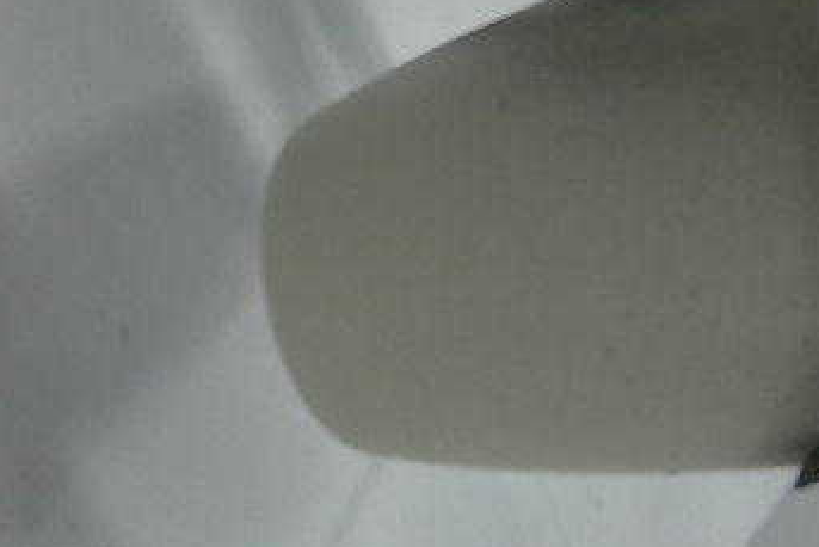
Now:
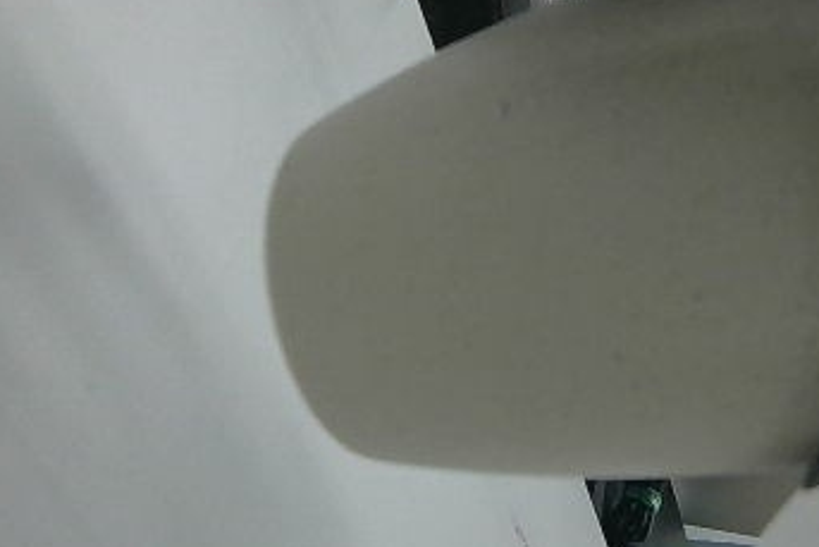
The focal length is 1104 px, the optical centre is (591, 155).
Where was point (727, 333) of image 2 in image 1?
moved
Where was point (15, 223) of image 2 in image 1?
hidden
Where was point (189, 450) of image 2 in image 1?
out of view
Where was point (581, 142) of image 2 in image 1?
moved
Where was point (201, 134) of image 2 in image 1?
hidden
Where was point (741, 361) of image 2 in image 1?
moved
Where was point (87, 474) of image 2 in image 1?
out of view
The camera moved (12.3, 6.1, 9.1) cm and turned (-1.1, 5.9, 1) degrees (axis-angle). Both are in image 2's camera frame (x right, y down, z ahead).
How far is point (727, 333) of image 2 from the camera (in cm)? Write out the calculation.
Match in image 1: it moved, so can't triangulate
Estimated depth ~ 10.9 cm
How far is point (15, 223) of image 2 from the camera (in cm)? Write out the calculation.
Match in image 1: hidden, so can't triangulate
Estimated depth ~ 33.3 cm
